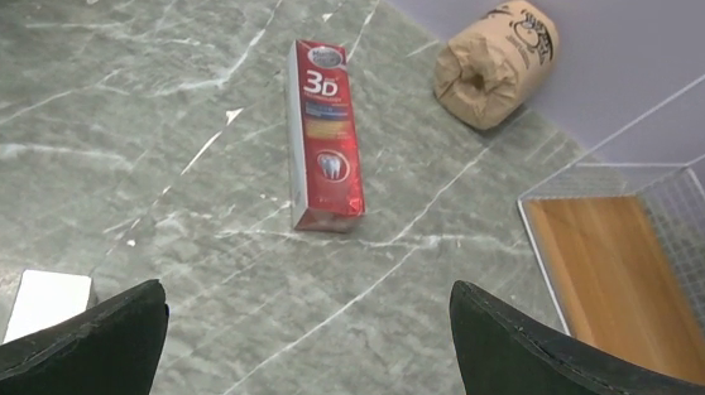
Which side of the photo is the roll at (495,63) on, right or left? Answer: right
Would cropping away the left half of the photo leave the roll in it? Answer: yes
